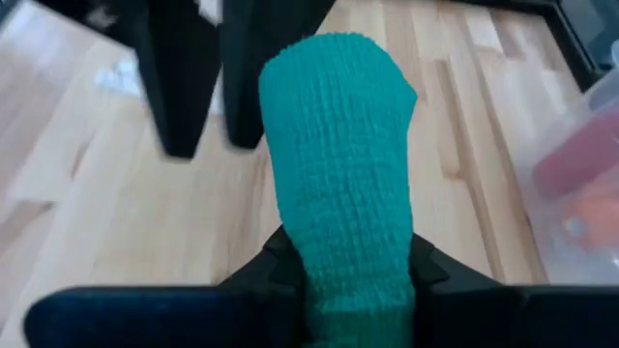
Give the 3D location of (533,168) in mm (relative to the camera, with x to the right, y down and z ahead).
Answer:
(242, -4, 331)

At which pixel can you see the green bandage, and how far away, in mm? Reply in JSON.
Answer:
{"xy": [338, 145], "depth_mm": 74}

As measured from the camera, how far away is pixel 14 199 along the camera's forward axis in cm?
25.7

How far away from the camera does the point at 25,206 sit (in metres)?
0.256

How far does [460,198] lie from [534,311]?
31.1cm

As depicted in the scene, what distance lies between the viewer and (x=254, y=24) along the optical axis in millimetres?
85

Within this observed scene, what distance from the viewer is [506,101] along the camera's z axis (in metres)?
0.396

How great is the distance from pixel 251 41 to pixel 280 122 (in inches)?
1.00

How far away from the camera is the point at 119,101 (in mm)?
317

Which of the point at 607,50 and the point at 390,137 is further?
the point at 607,50

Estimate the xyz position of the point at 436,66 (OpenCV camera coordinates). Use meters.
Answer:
(0.170, -0.141, 0.410)

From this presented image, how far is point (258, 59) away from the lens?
0.291 ft

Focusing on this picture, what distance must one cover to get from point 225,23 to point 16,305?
26.9 centimetres

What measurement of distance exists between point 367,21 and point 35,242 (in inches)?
17.47

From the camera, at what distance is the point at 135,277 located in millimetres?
241

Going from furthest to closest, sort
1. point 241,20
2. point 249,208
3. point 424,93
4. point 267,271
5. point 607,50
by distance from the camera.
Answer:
point 607,50
point 424,93
point 249,208
point 241,20
point 267,271

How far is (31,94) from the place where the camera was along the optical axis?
0.308 meters
